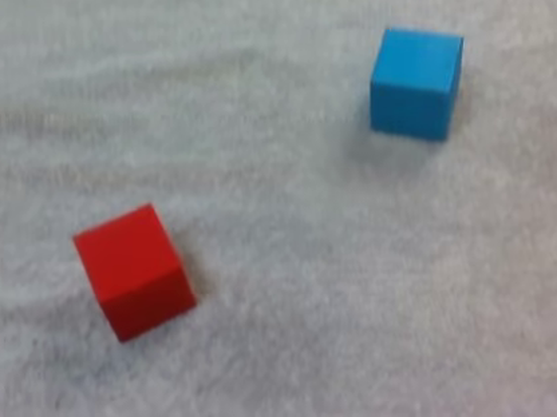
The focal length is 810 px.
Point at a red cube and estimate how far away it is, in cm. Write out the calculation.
Location: (134, 271)
Opposite edges: (113, 220), (159, 325)
Size in pixels = √((159 - 113)² + (325 - 220)²) = 115 px
Physical size ≈ 5.2 cm
Distance = focal length × physical size / size in pixels = 810 × 5.2 / 115 = 36.6 cm
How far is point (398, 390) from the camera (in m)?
0.34
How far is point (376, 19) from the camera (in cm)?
48.5
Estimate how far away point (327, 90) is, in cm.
45.3
